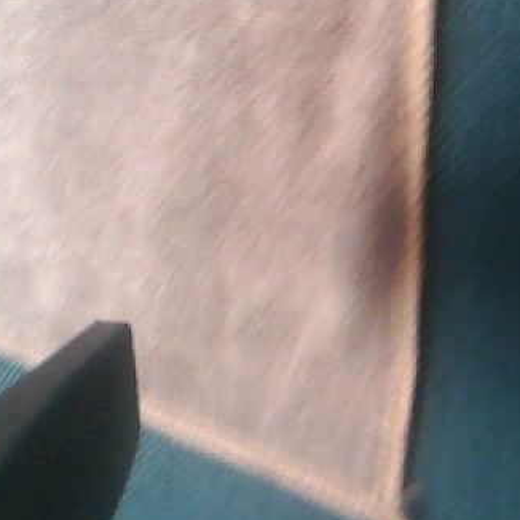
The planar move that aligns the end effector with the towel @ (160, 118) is 0.04 m to the left and 0.02 m up.
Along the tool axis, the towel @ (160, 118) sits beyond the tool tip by 0.07 m.
